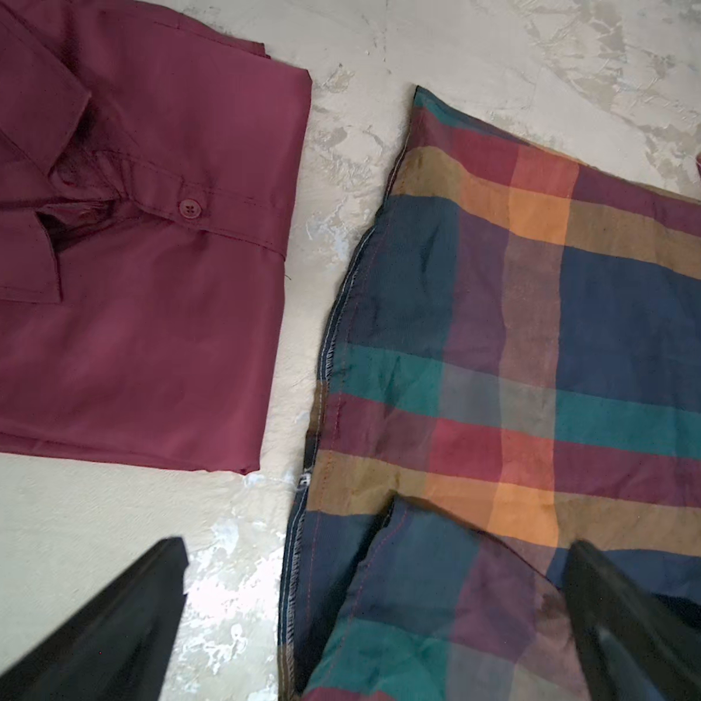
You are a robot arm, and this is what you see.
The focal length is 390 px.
* **the maroon shirt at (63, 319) side relative to gripper (left/right):** left
* **TCP to the maroon shirt along tool axis:** 14 cm
